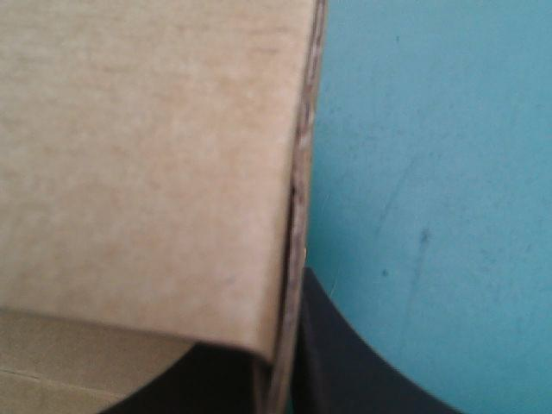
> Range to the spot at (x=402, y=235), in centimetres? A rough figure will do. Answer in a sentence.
From the lens, the spot at (x=402, y=235) is about 30 cm away.
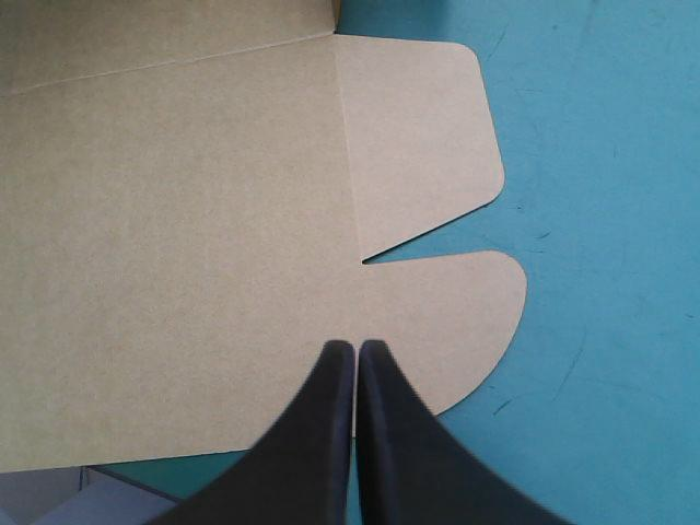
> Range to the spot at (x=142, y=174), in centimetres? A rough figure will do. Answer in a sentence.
From the lens, the spot at (x=142, y=174) is about 38 cm away.
